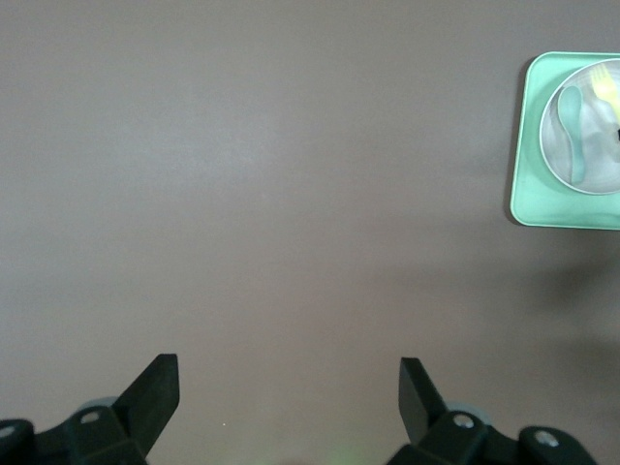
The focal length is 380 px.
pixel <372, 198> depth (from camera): 62.1 cm
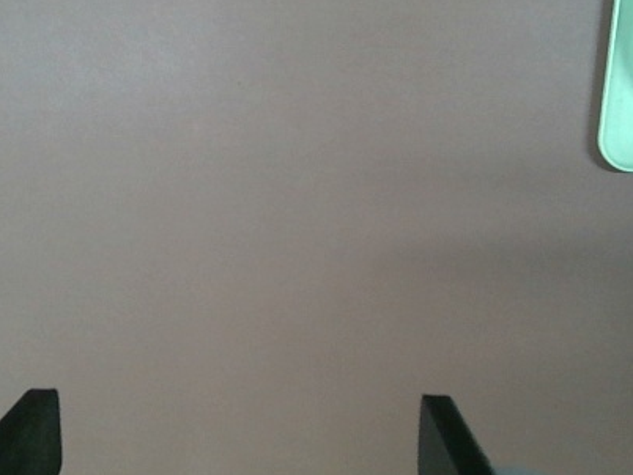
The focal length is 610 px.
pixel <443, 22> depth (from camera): 59.6 cm
